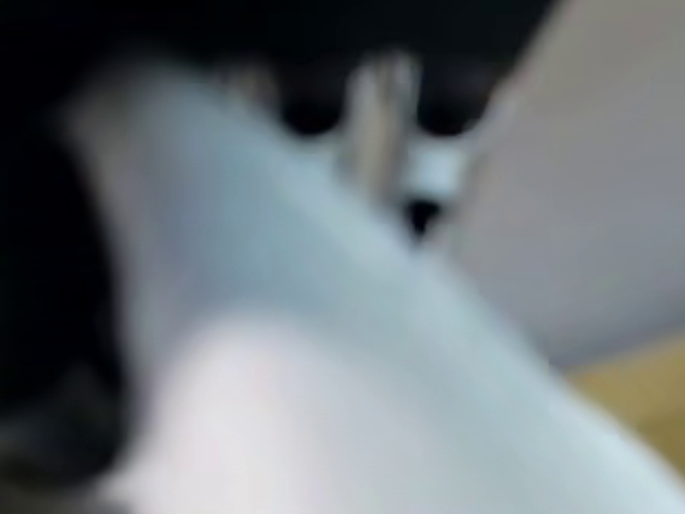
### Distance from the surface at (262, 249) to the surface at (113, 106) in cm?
2.0 cm.

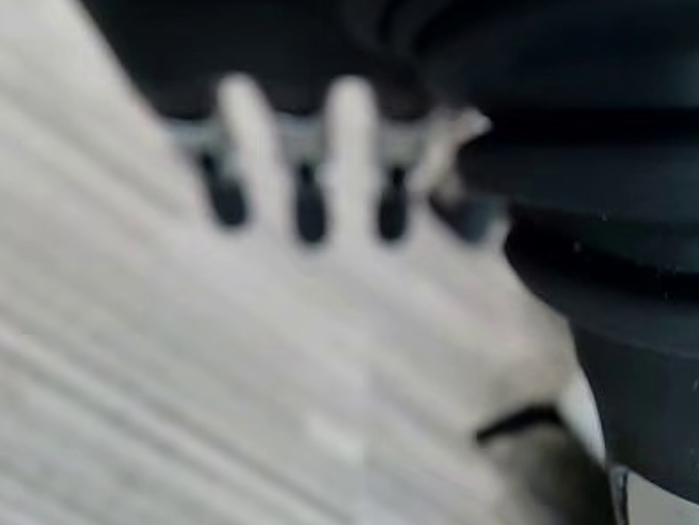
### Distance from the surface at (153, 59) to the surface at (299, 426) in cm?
31.2 cm.

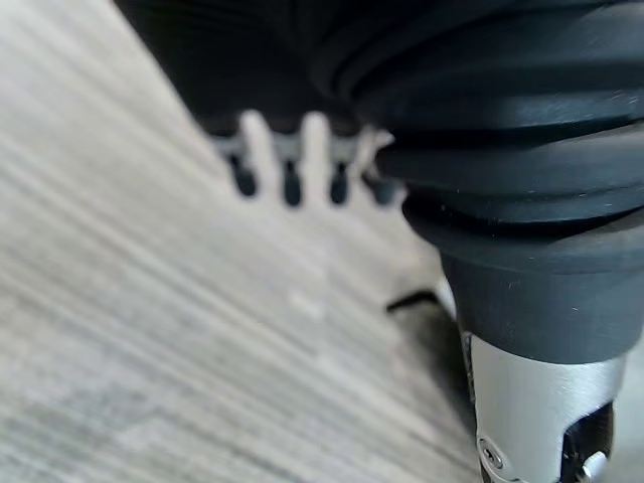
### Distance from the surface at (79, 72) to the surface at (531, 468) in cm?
51.4 cm.

